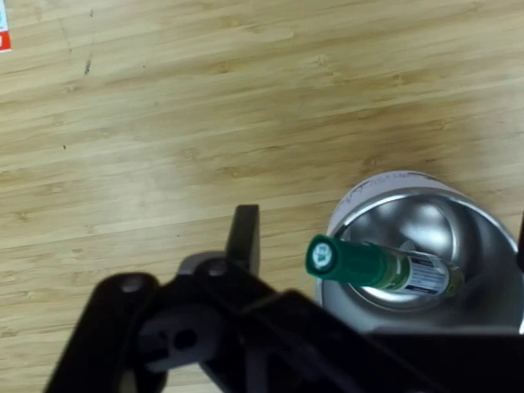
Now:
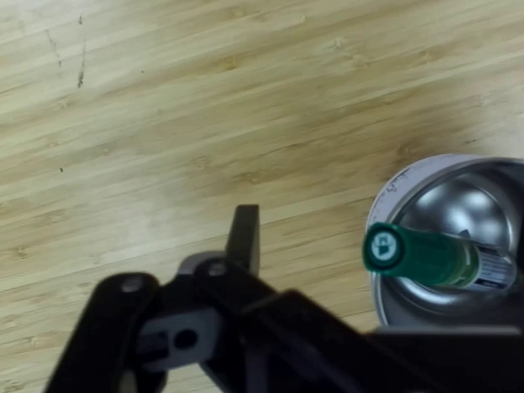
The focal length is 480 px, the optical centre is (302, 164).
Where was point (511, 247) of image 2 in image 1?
[452, 257]
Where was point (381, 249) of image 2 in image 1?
[320, 257]
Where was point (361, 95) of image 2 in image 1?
[336, 108]
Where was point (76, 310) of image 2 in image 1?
[69, 272]
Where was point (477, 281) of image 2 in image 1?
[407, 287]
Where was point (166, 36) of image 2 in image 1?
[168, 36]
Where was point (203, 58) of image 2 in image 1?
[199, 60]
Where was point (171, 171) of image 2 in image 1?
[162, 158]
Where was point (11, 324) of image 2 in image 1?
[10, 278]
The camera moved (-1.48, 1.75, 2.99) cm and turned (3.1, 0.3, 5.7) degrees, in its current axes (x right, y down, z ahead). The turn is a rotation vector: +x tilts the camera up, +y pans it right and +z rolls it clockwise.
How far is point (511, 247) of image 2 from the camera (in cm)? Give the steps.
In image 1: (452, 257)
Lens distortion: small
Corrected for the turn = (452, 257) rotated by (-3.1, -0.3, -5.7) degrees = (461, 269)
Parallax in x = 461 - 511 = -50 px
Pixels from centre = 461 - 302 = 159 px
Depth = (focal length × move right - pixels from centre × move ahead) / parallax = (480 × (-1.48) - 159 × 2.99) / (-50) = (-710.4 - 475.41) / (-50) = -1185.81 / (-50) = 23.7 cm
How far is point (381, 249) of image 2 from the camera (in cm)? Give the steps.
In image 1: (320, 257)
Lens distortion: small
Corrected for the turn = (320, 257) rotated by (-3.1, -0.3, -5.7) degrees = (328, 282)
Parallax in x = 328 - 381 = -53 px
Pixels from centre = 328 - 302 = 26 px
Depth = (focal length × move right - pixels from centre × move ahead) / parallax = (480 × (-1.48) - 26 × 2.99) / (-53) = (-710.4 - 77.74) / (-53) = -788.14 / (-53) = 14.9 cm
